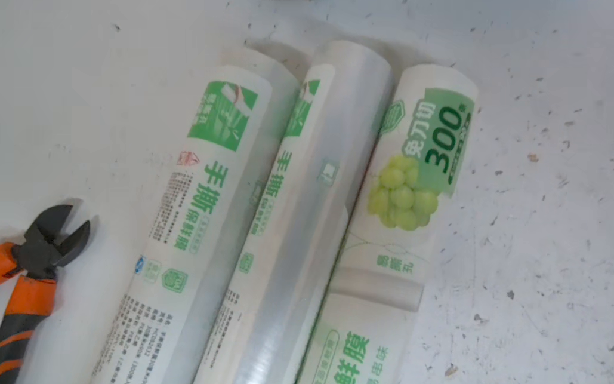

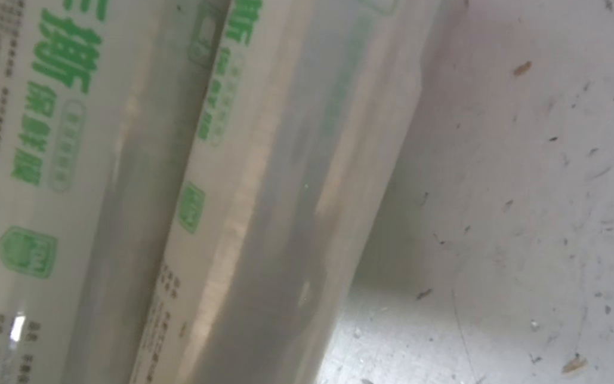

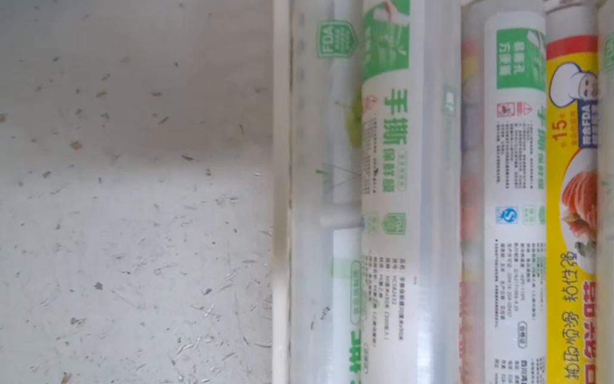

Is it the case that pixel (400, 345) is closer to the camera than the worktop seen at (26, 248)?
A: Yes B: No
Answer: A
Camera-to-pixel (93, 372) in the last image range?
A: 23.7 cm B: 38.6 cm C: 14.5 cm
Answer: A
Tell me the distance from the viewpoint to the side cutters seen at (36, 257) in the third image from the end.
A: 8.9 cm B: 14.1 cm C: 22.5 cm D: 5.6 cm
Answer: C
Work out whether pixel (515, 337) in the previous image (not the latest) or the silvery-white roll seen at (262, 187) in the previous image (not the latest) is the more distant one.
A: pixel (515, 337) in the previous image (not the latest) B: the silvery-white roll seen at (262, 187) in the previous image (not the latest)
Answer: A
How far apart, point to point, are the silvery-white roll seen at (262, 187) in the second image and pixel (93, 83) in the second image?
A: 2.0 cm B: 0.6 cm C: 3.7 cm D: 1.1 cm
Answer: C
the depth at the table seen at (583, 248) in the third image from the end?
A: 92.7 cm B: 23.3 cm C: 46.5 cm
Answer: B
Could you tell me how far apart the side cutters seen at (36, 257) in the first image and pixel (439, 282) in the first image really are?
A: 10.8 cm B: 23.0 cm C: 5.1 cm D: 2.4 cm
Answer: B
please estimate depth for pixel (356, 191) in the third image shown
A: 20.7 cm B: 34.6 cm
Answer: A
